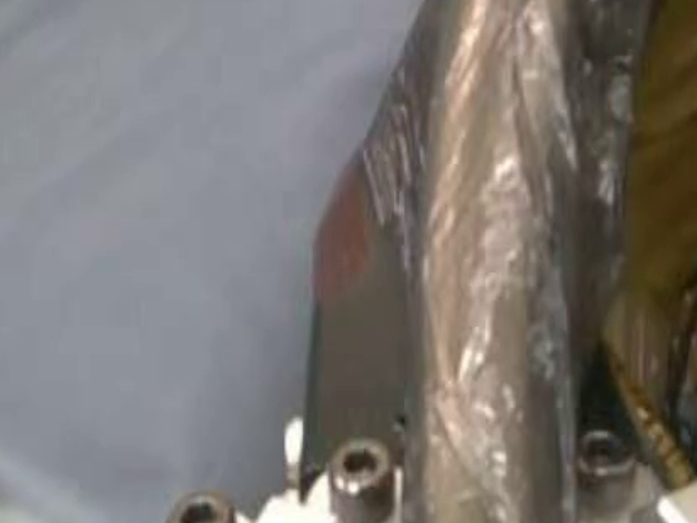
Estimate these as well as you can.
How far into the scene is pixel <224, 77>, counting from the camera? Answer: 424 mm
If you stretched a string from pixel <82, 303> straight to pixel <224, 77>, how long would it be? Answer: 122 mm
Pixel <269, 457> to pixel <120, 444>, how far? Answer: 56 mm
